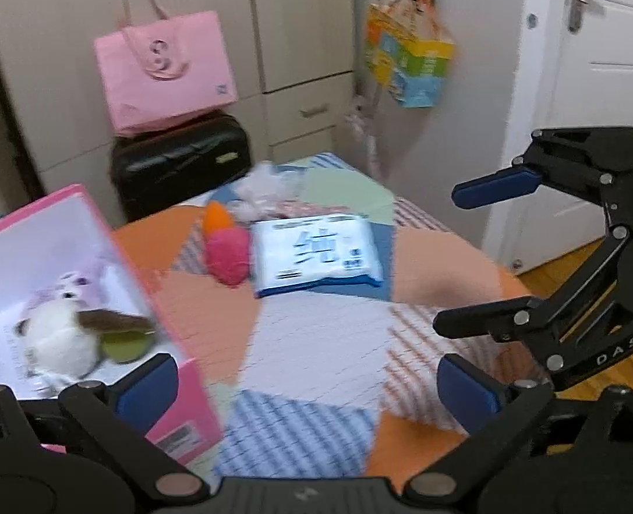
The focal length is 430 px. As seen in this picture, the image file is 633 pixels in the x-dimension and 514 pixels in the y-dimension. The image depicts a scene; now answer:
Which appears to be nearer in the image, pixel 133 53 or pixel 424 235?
pixel 424 235

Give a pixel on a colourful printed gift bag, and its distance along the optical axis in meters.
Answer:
(407, 56), 0.964 meters

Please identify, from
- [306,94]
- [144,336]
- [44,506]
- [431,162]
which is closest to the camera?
[44,506]

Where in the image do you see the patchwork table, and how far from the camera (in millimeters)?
(314,340), 387 millimeters

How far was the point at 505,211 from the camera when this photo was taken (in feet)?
3.588

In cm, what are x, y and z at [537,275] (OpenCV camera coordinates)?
(73.6, 6.2, 131.8)

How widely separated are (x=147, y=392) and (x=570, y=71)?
1.133 m

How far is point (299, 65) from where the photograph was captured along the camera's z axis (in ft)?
4.137

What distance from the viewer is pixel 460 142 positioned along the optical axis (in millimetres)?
1086

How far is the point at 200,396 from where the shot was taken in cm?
26.1

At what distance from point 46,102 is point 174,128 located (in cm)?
35.4

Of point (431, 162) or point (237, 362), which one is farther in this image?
point (431, 162)

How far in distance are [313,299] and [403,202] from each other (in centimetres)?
20.1

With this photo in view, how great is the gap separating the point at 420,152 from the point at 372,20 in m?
0.420

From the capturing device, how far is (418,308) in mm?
410

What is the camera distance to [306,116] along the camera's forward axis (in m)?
1.389

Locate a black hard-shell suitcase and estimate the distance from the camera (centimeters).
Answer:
(183,159), 98.5 centimeters

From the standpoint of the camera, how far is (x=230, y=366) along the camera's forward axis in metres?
0.368

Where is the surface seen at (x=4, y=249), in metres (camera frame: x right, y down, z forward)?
(-0.331, -0.008, 0.377)

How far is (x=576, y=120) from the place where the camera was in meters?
0.984
